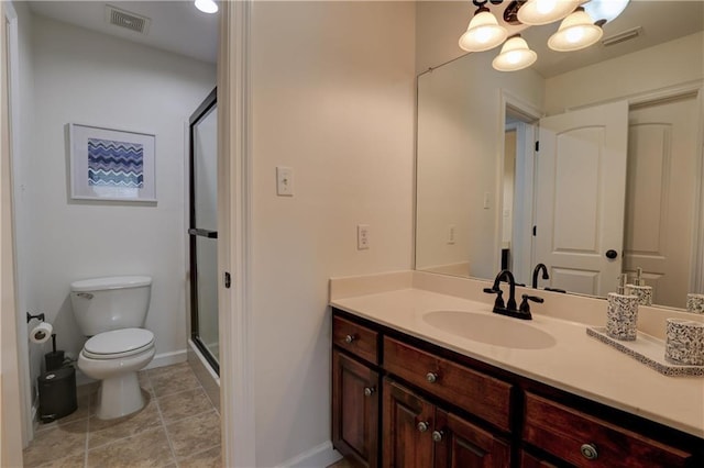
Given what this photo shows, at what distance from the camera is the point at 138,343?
1966 millimetres

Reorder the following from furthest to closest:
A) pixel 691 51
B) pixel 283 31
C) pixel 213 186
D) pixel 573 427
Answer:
pixel 213 186, pixel 283 31, pixel 691 51, pixel 573 427

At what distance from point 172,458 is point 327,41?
2137 millimetres

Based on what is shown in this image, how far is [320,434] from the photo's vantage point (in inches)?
59.7

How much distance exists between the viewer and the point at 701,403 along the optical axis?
648 millimetres

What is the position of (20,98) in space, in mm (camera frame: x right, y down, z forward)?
(-1771, -726, 1733)

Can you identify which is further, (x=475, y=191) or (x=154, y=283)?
(x=154, y=283)

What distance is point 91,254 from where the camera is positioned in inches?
88.9

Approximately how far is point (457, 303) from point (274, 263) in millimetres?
856

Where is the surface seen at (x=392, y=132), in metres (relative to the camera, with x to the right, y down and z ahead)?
(0.21, -0.54, 1.73)

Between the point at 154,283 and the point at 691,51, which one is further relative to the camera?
the point at 154,283

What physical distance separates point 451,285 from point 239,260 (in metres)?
1.03

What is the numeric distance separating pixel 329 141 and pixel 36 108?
2015mm

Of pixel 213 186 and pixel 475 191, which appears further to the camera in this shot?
pixel 213 186

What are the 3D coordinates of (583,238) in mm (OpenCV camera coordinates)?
(893, 19, 1252)

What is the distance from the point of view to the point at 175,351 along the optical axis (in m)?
2.60

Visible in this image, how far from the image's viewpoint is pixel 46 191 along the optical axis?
82.7 inches

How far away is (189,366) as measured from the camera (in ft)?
8.38

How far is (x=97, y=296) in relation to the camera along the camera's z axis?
2127 millimetres

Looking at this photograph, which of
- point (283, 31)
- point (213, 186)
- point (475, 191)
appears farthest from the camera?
point (213, 186)

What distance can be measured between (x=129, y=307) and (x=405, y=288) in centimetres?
189

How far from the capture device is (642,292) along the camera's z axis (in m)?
1.08

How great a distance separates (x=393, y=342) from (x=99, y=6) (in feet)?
8.39
